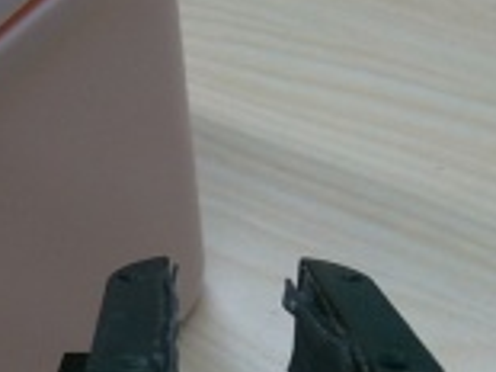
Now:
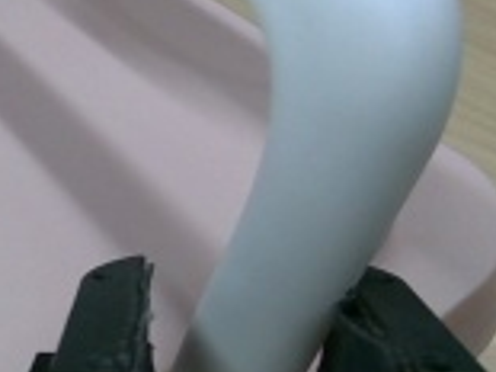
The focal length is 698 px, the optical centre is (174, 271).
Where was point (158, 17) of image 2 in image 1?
out of view
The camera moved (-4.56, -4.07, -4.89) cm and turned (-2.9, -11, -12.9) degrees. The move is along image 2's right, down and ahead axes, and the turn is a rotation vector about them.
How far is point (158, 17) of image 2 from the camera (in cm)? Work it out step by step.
In image 1: out of view, so can't triangulate
Estimated depth ≈ 19.2 cm
